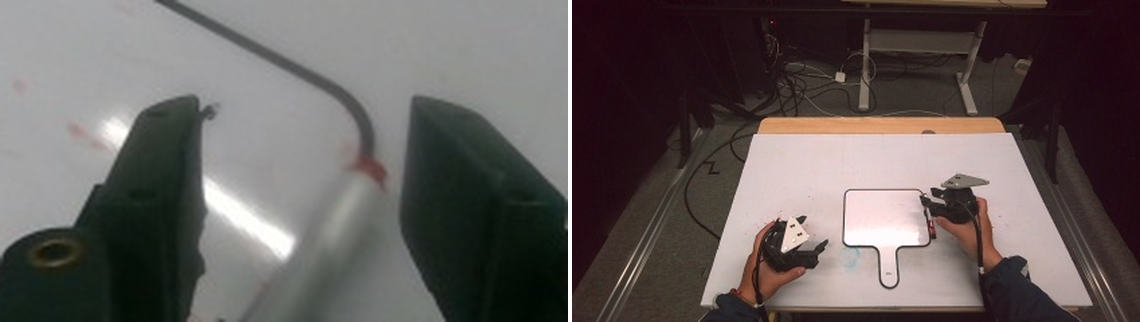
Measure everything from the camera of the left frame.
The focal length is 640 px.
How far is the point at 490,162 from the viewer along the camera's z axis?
8.0cm

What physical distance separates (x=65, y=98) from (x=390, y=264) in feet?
0.29

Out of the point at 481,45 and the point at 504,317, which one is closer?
the point at 504,317

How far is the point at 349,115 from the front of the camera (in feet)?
0.53

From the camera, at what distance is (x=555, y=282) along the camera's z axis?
0.07 meters

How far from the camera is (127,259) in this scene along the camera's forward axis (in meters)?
0.07

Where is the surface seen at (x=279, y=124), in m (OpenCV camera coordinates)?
(-0.001, -0.009, 0.158)

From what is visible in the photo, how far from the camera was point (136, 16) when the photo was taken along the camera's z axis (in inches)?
6.88

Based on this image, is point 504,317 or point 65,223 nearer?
point 504,317

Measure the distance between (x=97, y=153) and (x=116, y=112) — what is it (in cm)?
1.3

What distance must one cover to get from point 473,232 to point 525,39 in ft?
0.38

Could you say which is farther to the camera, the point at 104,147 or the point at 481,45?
the point at 481,45

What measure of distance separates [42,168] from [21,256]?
0.09 m

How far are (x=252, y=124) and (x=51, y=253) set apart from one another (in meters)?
0.09

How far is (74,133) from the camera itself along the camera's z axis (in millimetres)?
153

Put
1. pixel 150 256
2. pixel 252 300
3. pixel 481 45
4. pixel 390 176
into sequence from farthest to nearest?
pixel 481 45, pixel 390 176, pixel 252 300, pixel 150 256

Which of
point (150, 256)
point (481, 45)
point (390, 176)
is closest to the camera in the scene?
point (150, 256)

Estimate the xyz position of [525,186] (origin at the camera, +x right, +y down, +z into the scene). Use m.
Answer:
(0.028, 0.003, 0.076)

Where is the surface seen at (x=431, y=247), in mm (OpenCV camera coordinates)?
(21, 13, 95)

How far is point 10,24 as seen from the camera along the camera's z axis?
0.559 ft

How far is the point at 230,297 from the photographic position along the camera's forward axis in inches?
5.28

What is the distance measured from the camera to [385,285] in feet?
0.46
